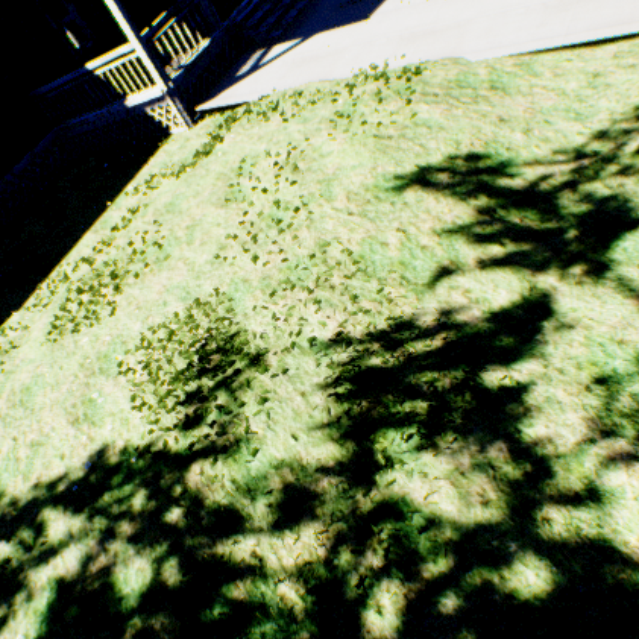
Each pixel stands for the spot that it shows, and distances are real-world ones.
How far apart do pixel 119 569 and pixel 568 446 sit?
414cm

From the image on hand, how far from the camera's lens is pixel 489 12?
31.2 feet

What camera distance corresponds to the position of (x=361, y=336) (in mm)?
5301

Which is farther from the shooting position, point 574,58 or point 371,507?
point 574,58

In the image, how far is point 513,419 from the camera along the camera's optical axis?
4415mm

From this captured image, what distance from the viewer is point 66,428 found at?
5797mm

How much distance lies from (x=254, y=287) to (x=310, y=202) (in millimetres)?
1570

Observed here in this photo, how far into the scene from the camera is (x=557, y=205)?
6.07 metres

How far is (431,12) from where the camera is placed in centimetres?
1042

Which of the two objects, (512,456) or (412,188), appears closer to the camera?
(512,456)

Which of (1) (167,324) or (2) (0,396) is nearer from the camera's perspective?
(1) (167,324)

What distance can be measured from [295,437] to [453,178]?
388cm

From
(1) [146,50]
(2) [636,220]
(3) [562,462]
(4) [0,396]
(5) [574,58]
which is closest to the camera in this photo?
(3) [562,462]

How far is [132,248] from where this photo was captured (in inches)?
322

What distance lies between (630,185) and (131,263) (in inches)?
268

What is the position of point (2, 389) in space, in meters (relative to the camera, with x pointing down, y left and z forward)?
(1.07, 4.87, 6.93)

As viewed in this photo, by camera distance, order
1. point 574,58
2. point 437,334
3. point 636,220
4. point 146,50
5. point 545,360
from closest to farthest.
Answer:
1. point 545,360
2. point 437,334
3. point 636,220
4. point 574,58
5. point 146,50

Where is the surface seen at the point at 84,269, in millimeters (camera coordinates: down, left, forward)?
(-908, 4357, 8660)

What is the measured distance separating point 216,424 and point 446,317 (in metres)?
2.67

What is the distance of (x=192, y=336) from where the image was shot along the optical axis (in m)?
5.93

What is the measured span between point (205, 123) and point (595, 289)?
956 cm

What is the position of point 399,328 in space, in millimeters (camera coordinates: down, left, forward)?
(116, -824, 5257)

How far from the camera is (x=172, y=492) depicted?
15.2 feet
